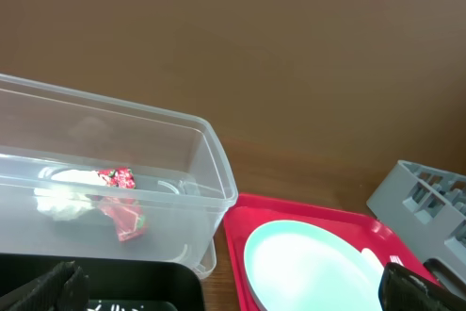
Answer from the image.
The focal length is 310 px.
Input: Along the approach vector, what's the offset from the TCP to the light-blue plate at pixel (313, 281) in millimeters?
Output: 193 millimeters.
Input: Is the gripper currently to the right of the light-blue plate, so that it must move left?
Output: No.
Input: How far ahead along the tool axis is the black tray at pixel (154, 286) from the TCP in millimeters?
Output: 124 millimeters.
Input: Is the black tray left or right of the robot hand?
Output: Left.
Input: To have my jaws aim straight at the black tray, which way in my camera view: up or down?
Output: Down.
